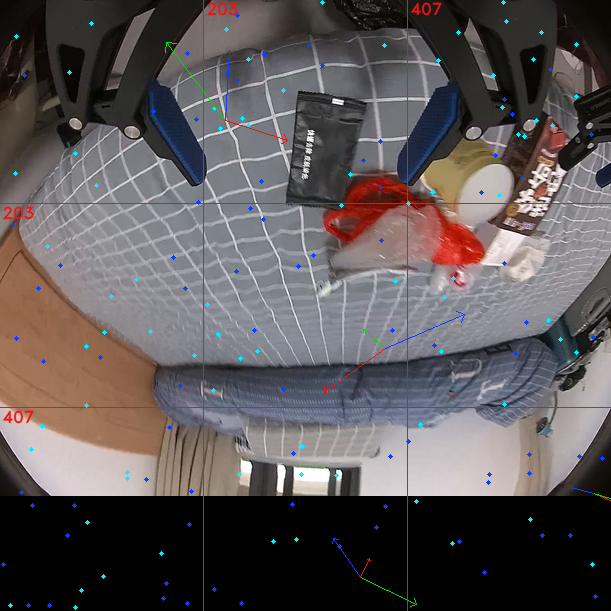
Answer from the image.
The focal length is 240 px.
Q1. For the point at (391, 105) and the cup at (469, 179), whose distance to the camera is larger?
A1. point at (391, 105)

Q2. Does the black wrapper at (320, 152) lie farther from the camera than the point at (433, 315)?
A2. no

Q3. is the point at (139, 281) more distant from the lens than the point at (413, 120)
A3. yes

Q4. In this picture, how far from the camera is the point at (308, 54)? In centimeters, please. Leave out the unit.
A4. 15.4

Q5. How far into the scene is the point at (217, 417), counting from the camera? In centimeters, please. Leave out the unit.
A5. 77.2

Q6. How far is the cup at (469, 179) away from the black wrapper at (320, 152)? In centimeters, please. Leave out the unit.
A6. 13.3

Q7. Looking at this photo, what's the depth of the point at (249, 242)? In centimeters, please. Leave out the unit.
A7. 31.3

